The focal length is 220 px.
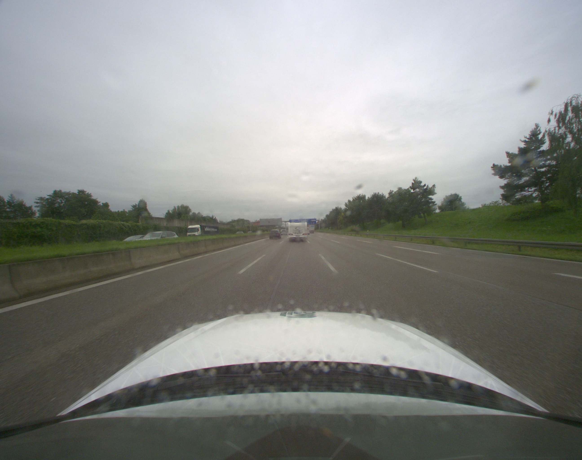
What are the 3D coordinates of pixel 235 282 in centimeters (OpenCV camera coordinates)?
(-180, 159, 658)

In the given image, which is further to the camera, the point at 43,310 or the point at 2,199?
the point at 2,199

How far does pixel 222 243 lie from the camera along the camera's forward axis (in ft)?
62.7

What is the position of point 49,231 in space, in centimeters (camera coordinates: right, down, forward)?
(-3471, 31, 3082)

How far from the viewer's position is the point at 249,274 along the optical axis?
25.2 feet

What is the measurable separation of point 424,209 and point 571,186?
81.0ft

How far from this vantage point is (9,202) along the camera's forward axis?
40669 millimetres

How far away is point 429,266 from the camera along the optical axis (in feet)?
28.4

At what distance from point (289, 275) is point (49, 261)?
665 centimetres

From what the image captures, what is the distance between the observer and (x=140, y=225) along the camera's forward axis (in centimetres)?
4892

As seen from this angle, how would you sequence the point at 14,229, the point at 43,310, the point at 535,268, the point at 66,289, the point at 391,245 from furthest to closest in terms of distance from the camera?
the point at 14,229 → the point at 391,245 → the point at 535,268 → the point at 66,289 → the point at 43,310

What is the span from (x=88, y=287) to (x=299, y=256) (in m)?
9.01

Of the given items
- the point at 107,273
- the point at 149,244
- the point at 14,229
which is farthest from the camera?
the point at 14,229

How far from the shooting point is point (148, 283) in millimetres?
6465

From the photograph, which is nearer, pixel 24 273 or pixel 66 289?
pixel 24 273

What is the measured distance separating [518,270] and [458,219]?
116 feet

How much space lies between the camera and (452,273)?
7.29 meters

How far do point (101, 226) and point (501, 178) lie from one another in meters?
61.2

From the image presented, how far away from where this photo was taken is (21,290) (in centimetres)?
514

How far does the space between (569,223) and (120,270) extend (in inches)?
1327

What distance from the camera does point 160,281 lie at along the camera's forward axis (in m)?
6.72

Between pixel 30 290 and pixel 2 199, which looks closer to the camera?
pixel 30 290

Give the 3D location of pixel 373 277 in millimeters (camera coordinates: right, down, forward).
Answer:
(2449, 1517, 6812)
